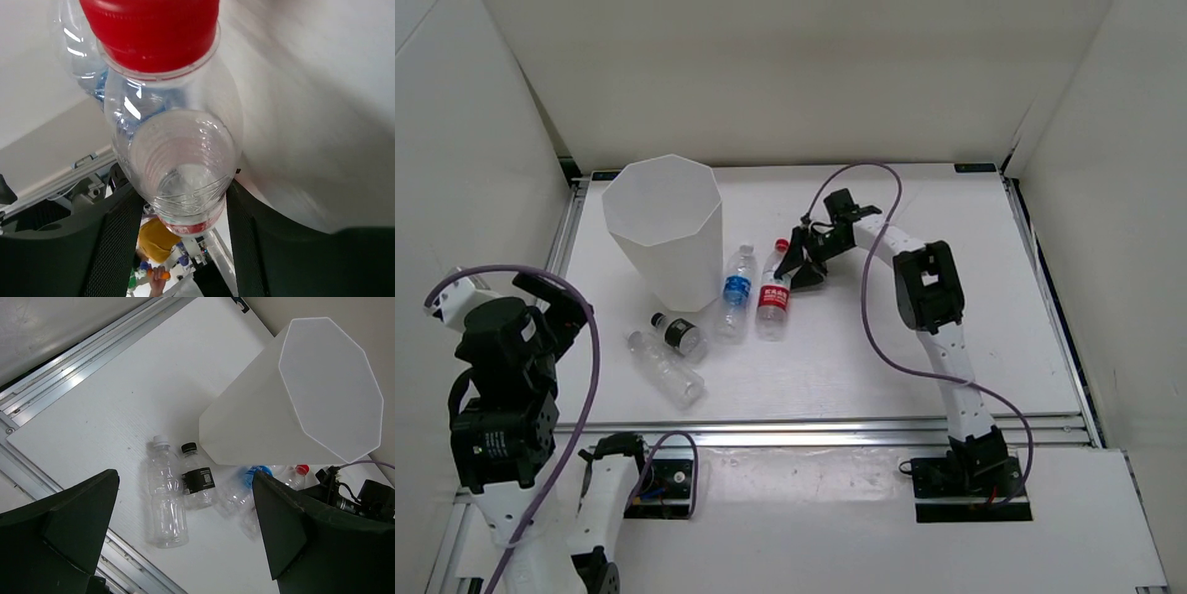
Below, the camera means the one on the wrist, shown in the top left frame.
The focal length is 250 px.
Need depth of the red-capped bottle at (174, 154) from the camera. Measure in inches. About 4.1 inches from the camera.
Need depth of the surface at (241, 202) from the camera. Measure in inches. About 3.9 inches from the camera.
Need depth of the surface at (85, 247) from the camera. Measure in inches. About 2.7 inches from the camera.
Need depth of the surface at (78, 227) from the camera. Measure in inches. About 2.8 inches from the camera.
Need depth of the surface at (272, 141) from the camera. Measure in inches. About 3.9 inches from the camera.
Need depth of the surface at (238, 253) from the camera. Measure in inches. About 4.2 inches from the camera.
